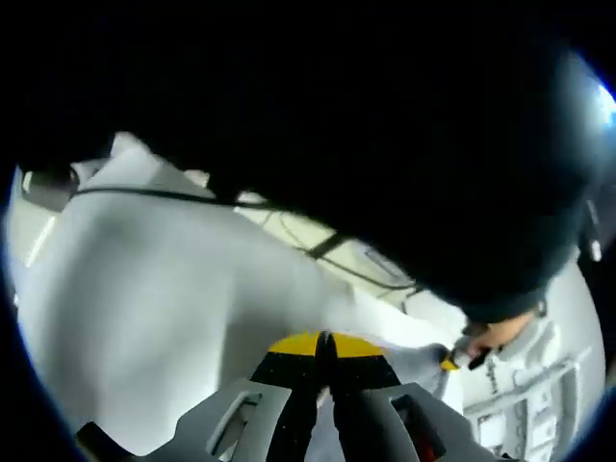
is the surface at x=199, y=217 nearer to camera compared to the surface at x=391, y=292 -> Yes.
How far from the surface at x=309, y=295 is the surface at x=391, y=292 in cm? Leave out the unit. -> 253.7
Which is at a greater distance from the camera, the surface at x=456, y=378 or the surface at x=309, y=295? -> surface at x=456, y=378
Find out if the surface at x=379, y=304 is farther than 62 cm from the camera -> No.
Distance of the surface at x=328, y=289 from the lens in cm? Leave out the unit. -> 27.0
